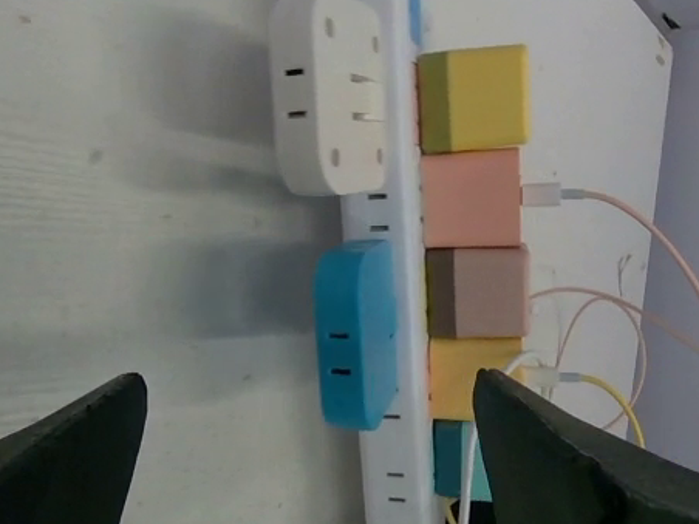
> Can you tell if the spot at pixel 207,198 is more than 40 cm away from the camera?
No.
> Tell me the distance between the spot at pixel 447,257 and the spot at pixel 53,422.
18.2 cm.
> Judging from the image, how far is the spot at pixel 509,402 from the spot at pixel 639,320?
66.5 cm.
